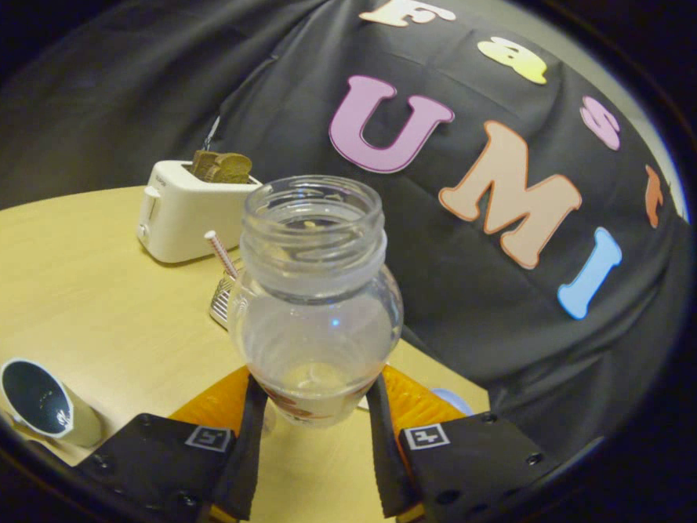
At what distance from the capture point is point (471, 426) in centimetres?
6.6

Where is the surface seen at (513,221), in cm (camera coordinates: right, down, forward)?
(41.2, -11.4, 53.8)

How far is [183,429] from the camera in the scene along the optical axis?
0.056 metres

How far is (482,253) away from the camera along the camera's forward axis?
1.928ft

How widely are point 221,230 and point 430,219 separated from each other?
0.486 meters

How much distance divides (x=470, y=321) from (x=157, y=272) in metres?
0.730

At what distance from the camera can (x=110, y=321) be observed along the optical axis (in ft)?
0.714

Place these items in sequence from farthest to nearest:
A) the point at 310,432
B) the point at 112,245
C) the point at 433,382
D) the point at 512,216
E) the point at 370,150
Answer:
the point at 370,150, the point at 512,216, the point at 433,382, the point at 112,245, the point at 310,432

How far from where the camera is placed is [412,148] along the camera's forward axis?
1.944 feet

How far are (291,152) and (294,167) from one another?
0.061 meters

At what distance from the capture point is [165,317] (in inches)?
11.16

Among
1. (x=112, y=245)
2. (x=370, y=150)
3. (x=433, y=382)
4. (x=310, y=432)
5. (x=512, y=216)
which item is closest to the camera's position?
(x=310, y=432)

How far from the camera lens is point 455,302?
64.0cm

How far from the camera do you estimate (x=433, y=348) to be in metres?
0.687

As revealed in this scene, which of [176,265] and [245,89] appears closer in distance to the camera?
[176,265]

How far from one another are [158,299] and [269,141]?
697 mm

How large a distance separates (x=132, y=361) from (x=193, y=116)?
88.9 cm

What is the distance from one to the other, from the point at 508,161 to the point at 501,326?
1.601 ft

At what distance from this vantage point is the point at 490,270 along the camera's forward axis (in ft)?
1.928

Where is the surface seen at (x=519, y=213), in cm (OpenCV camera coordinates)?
(42.8, -13.6, 52.7)

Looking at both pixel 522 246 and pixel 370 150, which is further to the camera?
pixel 370 150

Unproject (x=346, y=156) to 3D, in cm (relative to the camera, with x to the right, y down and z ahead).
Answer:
(0.2, -33.7, 66.5)

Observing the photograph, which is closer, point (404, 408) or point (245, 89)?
point (404, 408)
